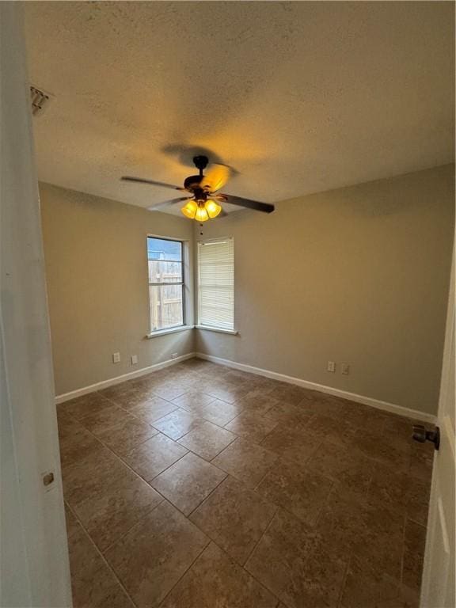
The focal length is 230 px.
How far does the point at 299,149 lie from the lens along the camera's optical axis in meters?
1.83

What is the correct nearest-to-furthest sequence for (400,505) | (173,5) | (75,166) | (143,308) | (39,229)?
(39,229)
(173,5)
(400,505)
(75,166)
(143,308)

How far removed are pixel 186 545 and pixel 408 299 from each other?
265 cm

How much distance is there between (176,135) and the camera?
1651 millimetres

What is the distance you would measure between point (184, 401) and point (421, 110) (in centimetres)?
314

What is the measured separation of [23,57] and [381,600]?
2.18m

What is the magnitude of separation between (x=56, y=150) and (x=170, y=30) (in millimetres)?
1423

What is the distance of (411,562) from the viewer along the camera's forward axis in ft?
3.84

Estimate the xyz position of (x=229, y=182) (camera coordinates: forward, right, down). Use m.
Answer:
(2.45, 0.02, -1.28)

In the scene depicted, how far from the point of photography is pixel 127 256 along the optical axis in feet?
10.3

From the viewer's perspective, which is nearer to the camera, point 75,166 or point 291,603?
point 291,603

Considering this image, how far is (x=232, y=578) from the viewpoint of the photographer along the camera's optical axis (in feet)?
3.62

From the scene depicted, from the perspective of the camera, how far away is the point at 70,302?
2701 mm

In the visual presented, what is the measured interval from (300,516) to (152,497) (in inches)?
36.9

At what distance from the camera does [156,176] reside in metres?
2.33

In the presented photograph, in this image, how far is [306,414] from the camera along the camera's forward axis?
2430 millimetres

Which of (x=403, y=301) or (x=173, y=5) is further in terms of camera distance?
(x=403, y=301)

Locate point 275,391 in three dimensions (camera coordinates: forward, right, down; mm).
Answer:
(2922, 604, 1104)

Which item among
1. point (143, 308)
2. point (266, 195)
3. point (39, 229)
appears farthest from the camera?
point (143, 308)

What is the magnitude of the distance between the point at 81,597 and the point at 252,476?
41.2 inches

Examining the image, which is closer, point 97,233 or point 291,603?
point 291,603

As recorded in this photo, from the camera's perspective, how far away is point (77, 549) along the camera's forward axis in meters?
1.22

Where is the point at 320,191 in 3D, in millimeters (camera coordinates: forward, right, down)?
(2701, 1076, -1316)
